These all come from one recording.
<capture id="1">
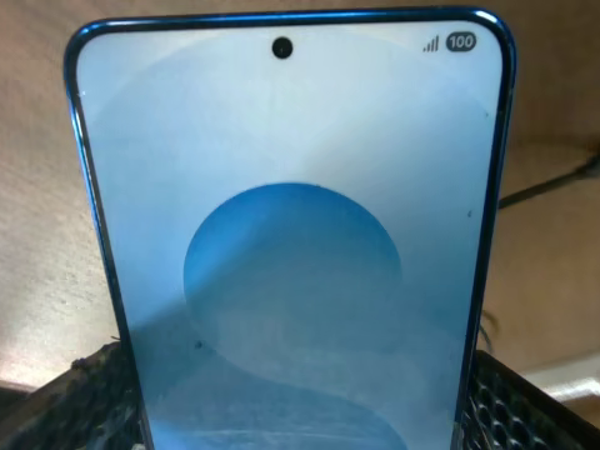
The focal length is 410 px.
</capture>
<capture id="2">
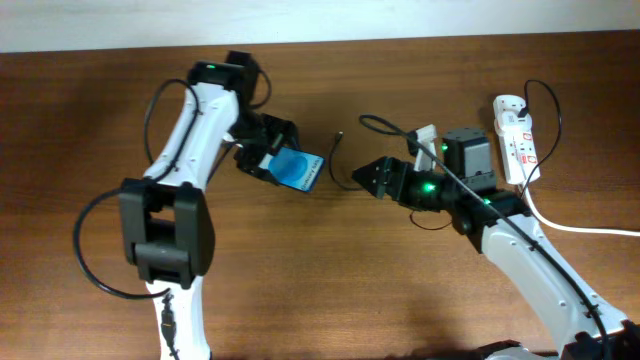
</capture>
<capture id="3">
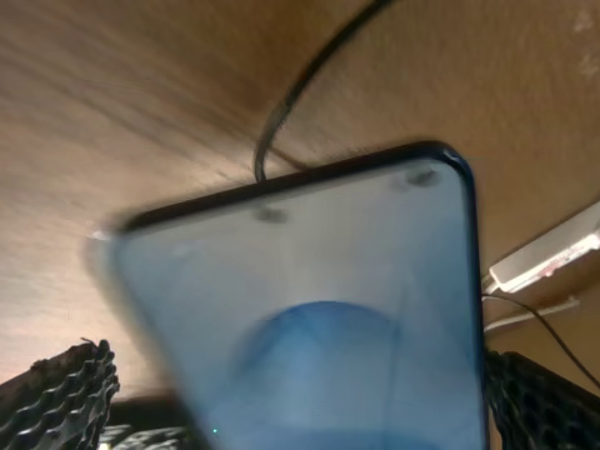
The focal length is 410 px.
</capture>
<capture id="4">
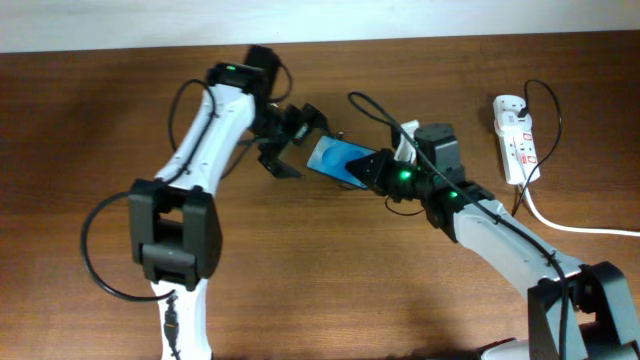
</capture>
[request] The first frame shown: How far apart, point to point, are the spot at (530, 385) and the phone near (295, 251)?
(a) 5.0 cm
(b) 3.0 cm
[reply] a
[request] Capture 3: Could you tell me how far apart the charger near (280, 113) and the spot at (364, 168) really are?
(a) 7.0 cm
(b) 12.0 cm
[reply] b
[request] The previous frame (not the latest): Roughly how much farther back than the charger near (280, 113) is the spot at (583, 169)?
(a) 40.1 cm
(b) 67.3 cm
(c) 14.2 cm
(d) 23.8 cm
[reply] c
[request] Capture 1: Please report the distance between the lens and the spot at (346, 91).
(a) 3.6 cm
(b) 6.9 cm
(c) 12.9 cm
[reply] b
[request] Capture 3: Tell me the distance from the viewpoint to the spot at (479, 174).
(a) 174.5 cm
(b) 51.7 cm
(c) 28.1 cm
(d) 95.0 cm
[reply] c
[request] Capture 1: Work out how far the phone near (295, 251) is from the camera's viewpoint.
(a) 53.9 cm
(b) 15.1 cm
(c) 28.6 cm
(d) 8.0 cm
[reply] d
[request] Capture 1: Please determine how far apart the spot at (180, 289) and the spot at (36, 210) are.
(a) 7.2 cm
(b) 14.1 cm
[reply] b
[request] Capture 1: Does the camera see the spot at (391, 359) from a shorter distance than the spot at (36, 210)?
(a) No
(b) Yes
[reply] b
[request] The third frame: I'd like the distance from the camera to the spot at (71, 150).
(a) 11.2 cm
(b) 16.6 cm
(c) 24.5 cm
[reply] b
